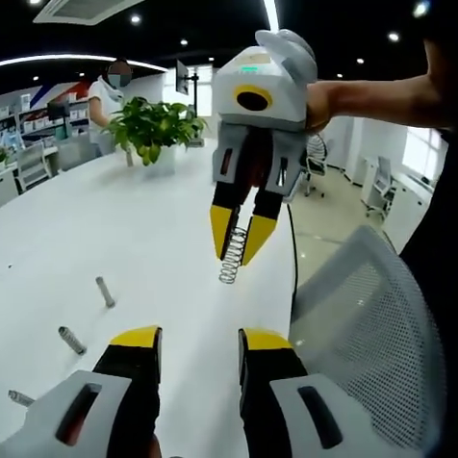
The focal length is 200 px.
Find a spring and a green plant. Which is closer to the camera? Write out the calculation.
Spring: pixel (233, 258), depth ≈ 18.0 cm
Green plant: pixel (147, 126), depth ≈ 63.3 cm
Comparison: 18.0 < 63.3
Closer to the camera: spring
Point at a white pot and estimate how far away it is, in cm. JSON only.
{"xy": [163, 168], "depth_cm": 78.7}
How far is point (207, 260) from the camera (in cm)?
37.9
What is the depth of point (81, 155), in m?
2.604
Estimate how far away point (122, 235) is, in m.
0.439
